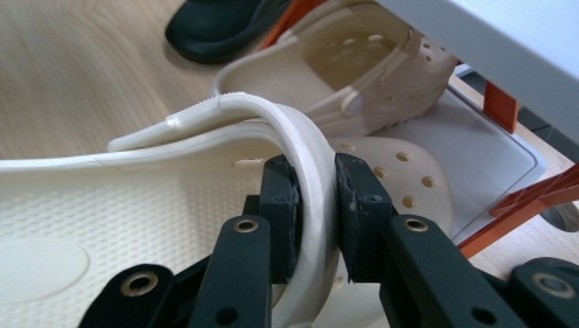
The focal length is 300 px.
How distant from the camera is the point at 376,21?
0.742ft

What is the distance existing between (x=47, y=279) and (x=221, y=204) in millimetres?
93

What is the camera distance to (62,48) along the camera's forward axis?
0.29 meters

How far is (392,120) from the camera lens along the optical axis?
0.28 metres

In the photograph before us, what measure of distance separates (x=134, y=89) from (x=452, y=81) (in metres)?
0.35

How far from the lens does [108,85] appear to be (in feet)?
0.91

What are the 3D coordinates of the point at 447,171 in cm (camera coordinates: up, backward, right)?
(-0.7, -27.6, 14.8)

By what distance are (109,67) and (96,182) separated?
0.18 m

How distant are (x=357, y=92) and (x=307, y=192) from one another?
0.495 feet

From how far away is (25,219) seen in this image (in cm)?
14.5

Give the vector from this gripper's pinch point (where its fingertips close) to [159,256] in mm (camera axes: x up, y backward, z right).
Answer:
(-44, -50, -80)

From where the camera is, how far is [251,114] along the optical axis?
0.385ft

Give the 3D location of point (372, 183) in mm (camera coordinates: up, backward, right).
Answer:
(-6, -85, 24)

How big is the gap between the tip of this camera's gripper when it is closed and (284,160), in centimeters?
1.5

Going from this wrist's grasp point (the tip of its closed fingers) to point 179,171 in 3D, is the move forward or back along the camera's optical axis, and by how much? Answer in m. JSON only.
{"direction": "forward", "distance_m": 0.051}

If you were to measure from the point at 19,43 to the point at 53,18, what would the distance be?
0.05 meters

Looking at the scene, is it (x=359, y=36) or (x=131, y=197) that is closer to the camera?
(x=131, y=197)

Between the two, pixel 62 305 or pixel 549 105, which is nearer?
pixel 549 105

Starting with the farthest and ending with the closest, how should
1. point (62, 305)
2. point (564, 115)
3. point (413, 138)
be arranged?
point (413, 138)
point (62, 305)
point (564, 115)

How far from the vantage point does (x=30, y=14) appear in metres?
0.32

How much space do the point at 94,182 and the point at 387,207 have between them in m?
0.15

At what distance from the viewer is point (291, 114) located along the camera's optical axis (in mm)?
112

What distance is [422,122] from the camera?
0.31 metres

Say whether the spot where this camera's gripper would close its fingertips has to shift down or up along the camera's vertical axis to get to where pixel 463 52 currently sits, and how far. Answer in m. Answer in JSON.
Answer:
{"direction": "up", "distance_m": 0.040}

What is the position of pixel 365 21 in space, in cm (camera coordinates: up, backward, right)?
(11.1, -23.1, 6.0)

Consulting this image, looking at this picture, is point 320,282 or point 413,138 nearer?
point 320,282

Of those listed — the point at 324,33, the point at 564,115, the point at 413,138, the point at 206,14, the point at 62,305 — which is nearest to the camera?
the point at 564,115
